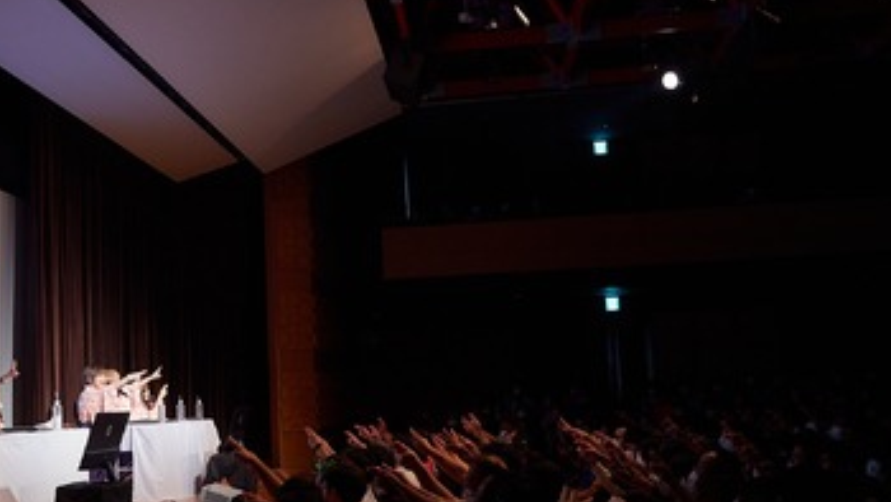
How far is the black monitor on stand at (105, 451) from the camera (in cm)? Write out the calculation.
Opposite edges: (106, 412), (106, 481)
Real size ≈ 38.0 cm
Size in pixels = 481 - 412 = 69 px
Focal length ≈ 1060 px
Depth = focal length × real size / size in pixels = 1060 × 38.0 / 69 = 583.8 cm
